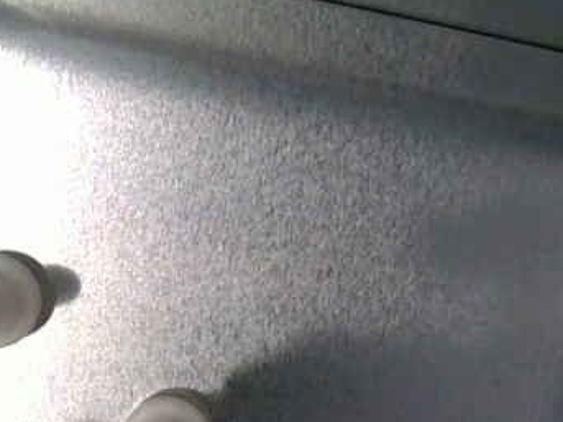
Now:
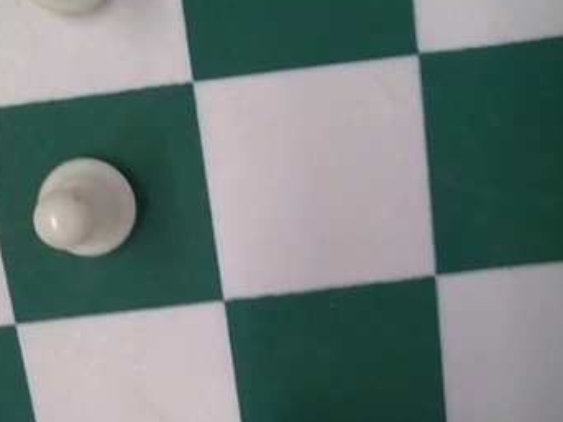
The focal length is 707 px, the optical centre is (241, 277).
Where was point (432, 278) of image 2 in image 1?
out of view
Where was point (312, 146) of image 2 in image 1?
out of view
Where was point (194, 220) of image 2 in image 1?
out of view
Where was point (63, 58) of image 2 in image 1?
out of view
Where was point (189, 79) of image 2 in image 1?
out of view
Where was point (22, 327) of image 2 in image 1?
out of view
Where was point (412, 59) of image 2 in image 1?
out of view
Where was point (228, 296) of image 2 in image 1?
out of view
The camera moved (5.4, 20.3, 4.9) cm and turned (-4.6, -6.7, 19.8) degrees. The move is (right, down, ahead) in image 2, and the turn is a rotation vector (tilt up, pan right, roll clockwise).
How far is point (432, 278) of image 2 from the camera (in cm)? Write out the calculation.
In image 1: out of view, so can't triangulate
Depth by eye ≈ 12.2 cm
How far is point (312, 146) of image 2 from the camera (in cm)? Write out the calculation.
In image 1: out of view, so can't triangulate
Depth by eye ≈ 11.8 cm
